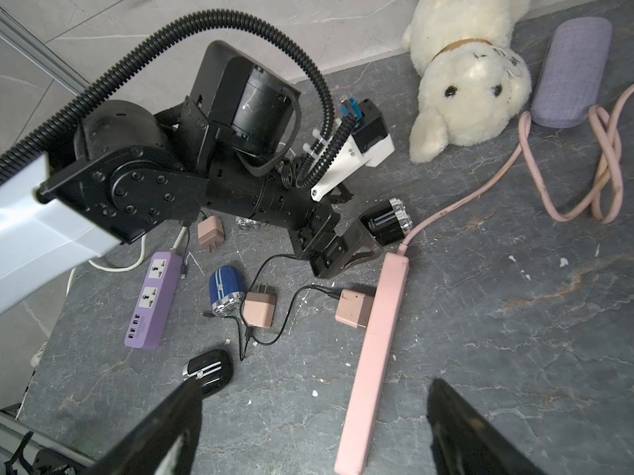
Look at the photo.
What's the distance between the surface at <579, 113> and the surface at <474, 316> in metres? A rough figure will do. Format: JSON Answer: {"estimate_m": 0.27}
In terms of depth, which comes first from the camera: the surface at <329, 136> or the surface at <579, 113>? Format: JSON Answer: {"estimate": "surface at <329, 136>"}
Any idea how far the surface at <486, 271> is from the surface at <371, 69> in metres? A rough figure will do. Format: JSON Answer: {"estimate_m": 0.41}
